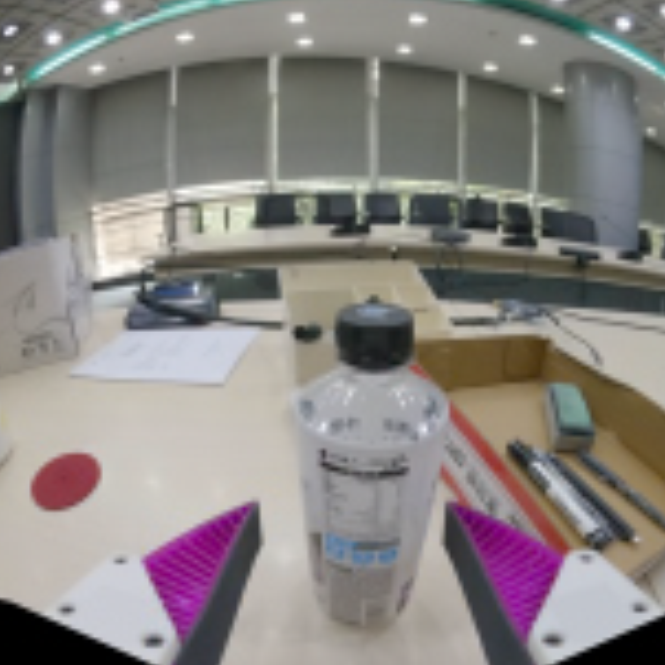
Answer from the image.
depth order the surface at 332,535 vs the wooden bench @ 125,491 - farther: the wooden bench @ 125,491
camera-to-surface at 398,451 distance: 136 millimetres
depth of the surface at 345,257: 1817 millimetres
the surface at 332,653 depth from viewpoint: 168 millimetres
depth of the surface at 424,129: 4873 millimetres
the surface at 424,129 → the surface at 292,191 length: 2096 millimetres
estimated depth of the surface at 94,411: 430 millimetres
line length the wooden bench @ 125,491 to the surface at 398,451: 294 millimetres
